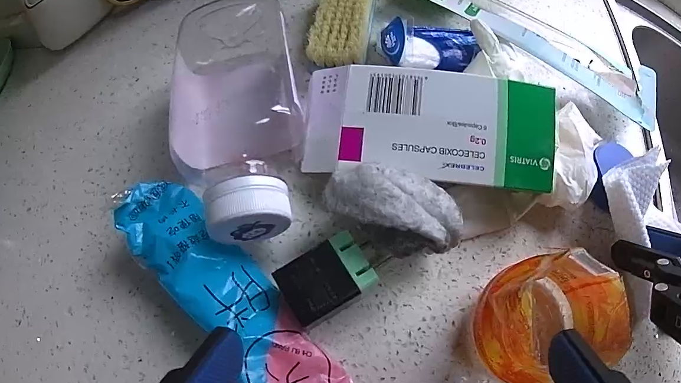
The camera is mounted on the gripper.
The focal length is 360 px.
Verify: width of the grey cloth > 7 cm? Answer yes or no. No
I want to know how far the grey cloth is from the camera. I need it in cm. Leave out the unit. 14
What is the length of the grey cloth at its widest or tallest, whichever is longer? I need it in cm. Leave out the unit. 6
